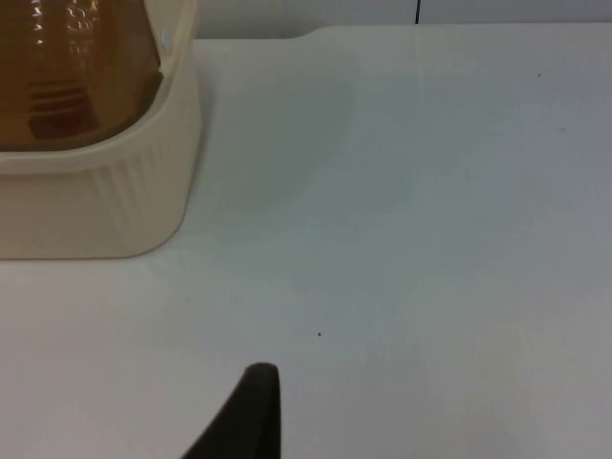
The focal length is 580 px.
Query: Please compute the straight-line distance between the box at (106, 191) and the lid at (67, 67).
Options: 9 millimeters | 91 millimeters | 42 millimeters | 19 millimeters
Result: 91 millimeters
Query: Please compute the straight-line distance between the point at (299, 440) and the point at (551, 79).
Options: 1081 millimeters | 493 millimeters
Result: 493 millimeters
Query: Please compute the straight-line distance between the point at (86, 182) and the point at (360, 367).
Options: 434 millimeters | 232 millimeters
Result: 232 millimeters
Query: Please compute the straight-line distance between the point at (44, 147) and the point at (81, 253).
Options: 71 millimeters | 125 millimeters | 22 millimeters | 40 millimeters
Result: 125 millimeters
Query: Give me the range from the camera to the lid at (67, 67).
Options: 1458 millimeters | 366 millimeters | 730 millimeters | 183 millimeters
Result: 366 millimeters
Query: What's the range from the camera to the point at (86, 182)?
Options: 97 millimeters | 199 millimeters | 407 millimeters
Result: 407 millimeters
